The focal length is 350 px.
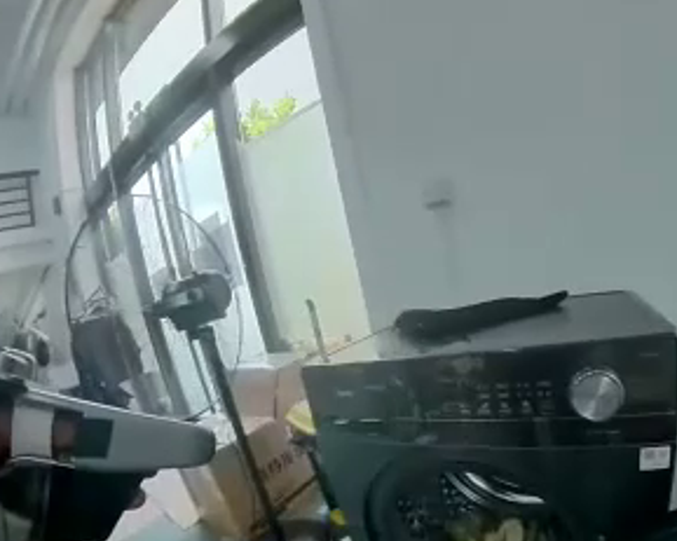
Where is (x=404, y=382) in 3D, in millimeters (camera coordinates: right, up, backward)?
(89, -152, -464)

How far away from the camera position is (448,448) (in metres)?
0.426

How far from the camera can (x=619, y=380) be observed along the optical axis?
30.0 cm

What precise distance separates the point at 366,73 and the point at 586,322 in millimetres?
1209

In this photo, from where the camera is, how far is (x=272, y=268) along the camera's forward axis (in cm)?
210.8

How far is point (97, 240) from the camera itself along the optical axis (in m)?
3.468

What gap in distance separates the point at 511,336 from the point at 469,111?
35.26 inches

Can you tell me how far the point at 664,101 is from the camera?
0.738 meters

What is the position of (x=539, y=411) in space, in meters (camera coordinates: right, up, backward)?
(0.238, -0.156, -0.352)

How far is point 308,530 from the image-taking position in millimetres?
1158

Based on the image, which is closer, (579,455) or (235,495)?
(579,455)

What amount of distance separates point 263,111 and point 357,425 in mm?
1922

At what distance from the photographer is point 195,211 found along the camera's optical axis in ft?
8.140

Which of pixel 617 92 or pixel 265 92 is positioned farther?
pixel 265 92

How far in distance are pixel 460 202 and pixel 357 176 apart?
0.407 m

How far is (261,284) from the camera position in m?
2.148

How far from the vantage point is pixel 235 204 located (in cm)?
216.7

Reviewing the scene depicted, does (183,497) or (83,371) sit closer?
(183,497)

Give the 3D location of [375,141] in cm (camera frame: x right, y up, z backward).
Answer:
(12.4, 46.4, -130.2)

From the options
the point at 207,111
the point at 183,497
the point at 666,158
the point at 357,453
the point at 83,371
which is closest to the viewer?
the point at 357,453

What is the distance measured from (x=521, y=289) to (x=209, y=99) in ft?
6.813

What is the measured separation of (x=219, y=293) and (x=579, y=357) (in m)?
0.998

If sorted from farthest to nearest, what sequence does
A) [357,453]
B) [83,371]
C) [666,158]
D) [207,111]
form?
[83,371] → [207,111] → [666,158] → [357,453]
